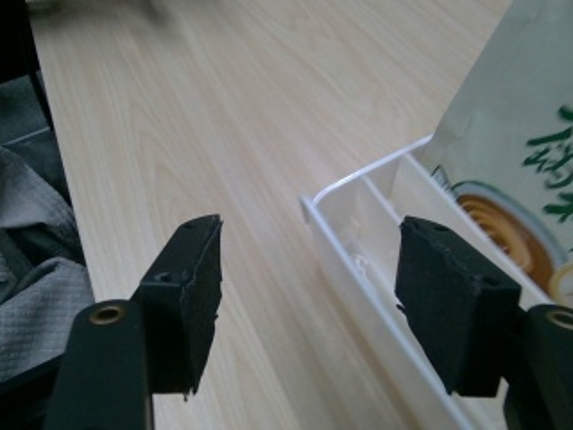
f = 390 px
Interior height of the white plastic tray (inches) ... 2.1 inches
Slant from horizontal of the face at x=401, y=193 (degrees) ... 75°
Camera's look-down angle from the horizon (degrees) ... 58°
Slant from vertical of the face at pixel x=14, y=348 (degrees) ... 35°
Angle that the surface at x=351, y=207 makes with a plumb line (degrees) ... 4°
